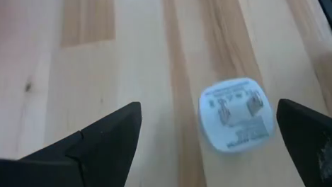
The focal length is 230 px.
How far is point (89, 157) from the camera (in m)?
0.061
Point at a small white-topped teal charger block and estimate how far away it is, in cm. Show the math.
Position in the image: (236, 113)
Opposite edges: (202, 128), (269, 101)
Size in the image = √((269 − 202)² + (128 − 101)²) = 72 px
Real size ≈ 3.1 cm
Distance from the camera = focal length × real size / size in the image = 230 × 3.1 / 72 = 9.9 cm
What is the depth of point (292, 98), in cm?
13.3
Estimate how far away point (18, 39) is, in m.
0.155
